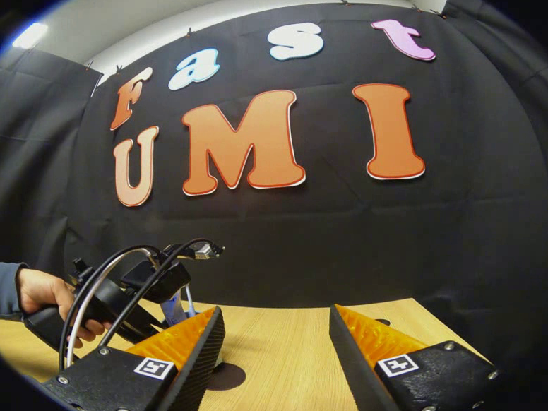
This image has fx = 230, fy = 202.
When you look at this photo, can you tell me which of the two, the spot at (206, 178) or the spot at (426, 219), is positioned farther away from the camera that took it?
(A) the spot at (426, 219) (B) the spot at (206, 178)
(B) the spot at (206, 178)
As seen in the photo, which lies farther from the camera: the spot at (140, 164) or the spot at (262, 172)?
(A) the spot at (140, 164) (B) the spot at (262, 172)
(A) the spot at (140, 164)
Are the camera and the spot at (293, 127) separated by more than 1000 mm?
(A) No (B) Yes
(A) No
